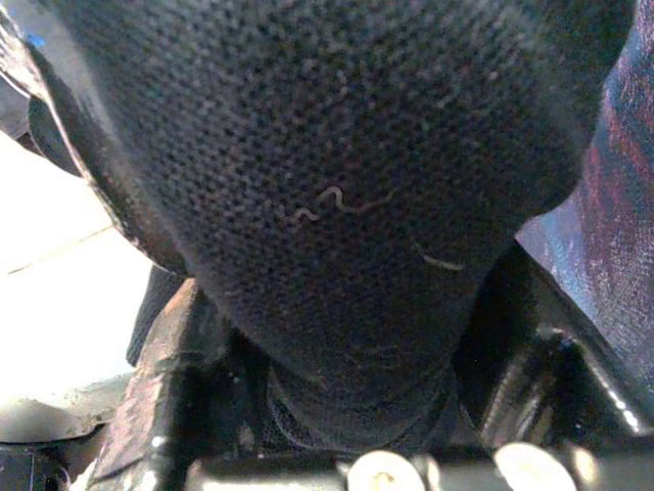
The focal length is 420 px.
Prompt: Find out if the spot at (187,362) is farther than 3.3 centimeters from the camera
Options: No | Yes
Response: Yes

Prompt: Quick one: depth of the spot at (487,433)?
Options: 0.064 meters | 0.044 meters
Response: 0.064 meters

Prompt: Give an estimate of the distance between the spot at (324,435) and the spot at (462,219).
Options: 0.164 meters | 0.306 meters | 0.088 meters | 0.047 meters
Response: 0.047 meters

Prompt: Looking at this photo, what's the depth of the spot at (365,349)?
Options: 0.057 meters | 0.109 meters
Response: 0.057 meters

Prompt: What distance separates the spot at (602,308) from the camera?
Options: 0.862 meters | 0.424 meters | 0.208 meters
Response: 0.208 meters

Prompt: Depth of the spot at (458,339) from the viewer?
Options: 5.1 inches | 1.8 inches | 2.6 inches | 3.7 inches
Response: 2.6 inches

